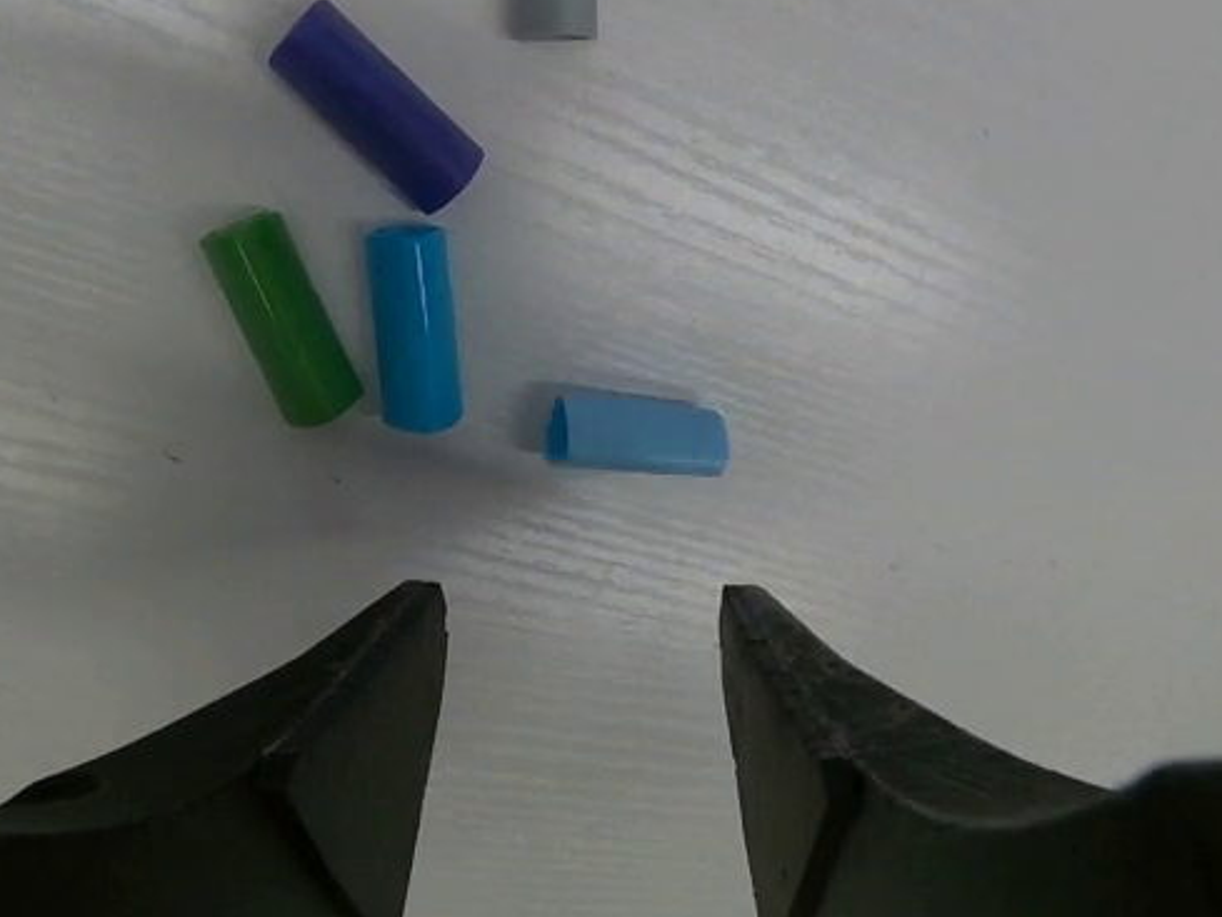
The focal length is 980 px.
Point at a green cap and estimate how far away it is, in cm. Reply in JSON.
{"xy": [253, 256], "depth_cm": 13.6}
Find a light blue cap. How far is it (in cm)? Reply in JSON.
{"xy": [615, 431], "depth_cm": 16.2}
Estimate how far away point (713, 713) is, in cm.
19.8
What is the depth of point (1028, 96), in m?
0.17
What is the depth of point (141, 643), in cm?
15.7
